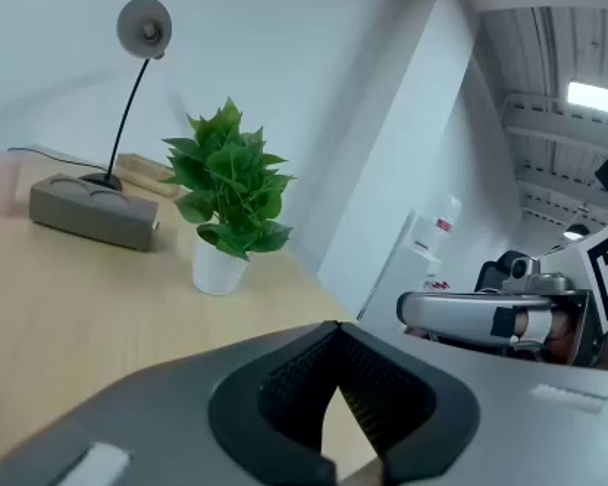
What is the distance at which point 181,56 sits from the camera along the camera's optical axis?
62.3 centimetres

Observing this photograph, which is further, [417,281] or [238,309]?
[417,281]

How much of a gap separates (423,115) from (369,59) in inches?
17.10

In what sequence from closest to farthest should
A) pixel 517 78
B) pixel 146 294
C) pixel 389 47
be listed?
1. pixel 146 294
2. pixel 389 47
3. pixel 517 78

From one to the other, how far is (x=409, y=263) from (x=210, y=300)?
1.41 metres

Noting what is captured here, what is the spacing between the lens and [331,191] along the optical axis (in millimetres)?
1119

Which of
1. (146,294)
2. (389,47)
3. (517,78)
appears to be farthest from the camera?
(517,78)

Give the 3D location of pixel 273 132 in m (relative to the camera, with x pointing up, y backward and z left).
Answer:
(0.490, -0.924, 0.144)

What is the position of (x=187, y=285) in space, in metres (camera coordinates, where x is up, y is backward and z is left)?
(-0.077, -0.377, 0.207)

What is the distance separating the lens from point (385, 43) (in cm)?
90.8

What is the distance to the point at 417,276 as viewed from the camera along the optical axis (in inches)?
55.26

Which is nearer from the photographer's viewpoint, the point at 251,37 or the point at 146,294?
the point at 146,294

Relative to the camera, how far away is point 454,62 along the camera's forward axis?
36.42 inches

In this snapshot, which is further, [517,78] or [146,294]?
[517,78]

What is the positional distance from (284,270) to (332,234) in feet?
1.79

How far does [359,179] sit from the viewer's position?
1.00 metres

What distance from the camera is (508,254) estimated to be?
1.06m

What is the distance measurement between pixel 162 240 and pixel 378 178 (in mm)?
959

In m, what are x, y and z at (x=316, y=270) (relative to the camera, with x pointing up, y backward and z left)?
(-0.145, -1.143, -0.063)

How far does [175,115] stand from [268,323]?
2.735ft

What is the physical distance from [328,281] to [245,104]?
0.95 meters

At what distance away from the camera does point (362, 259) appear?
1247mm

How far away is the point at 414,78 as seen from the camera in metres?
0.87
